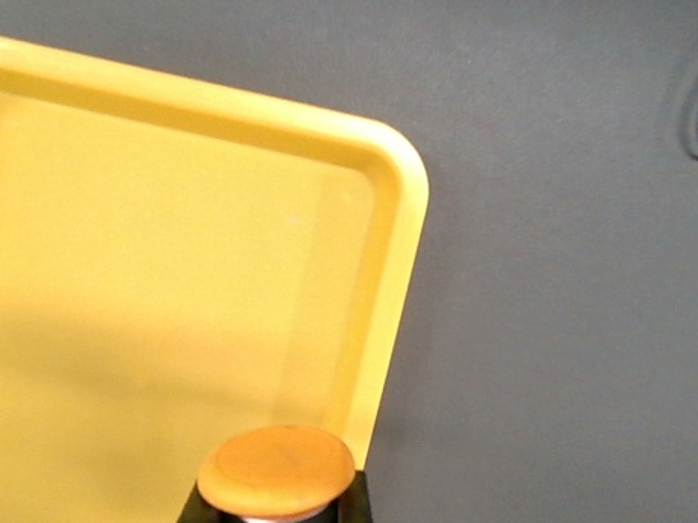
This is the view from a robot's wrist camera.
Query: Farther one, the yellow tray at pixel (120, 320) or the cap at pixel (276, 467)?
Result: the yellow tray
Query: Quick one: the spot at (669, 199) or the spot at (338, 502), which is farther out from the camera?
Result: the spot at (669, 199)
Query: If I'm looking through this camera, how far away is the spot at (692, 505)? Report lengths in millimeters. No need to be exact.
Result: approx. 357 mm
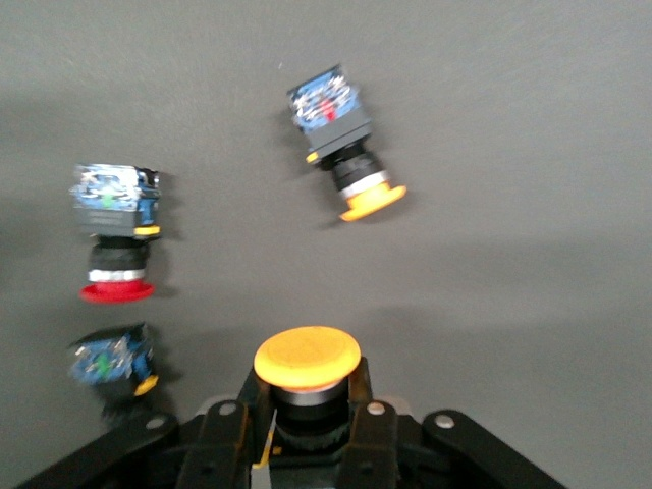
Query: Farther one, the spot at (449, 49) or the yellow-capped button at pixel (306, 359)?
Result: the spot at (449, 49)
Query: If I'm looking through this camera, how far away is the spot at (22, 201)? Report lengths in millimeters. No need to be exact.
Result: approx. 241 mm
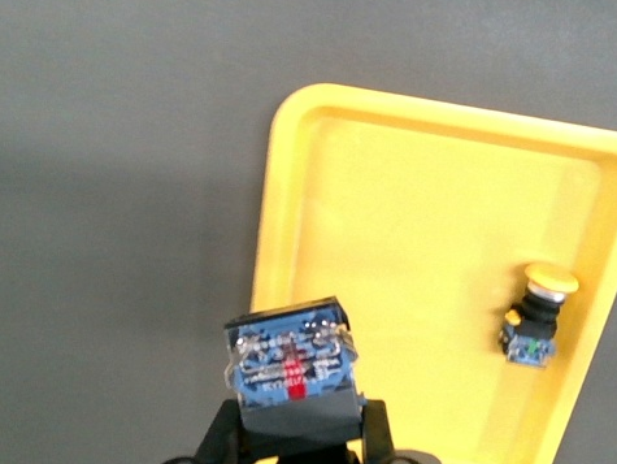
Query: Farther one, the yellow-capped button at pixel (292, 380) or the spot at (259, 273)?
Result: the spot at (259, 273)
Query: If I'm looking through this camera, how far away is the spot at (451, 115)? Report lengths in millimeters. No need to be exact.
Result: approx. 341 mm
